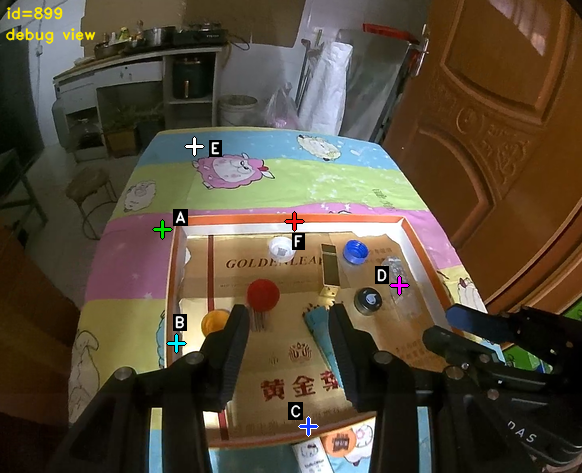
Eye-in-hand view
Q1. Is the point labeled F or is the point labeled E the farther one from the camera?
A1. The point labeled E.

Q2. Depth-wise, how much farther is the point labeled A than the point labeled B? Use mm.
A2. 94mm.

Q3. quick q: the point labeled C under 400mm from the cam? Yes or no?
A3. Yes.

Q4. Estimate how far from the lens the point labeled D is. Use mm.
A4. 256mm.

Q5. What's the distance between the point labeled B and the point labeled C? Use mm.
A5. 136mm.

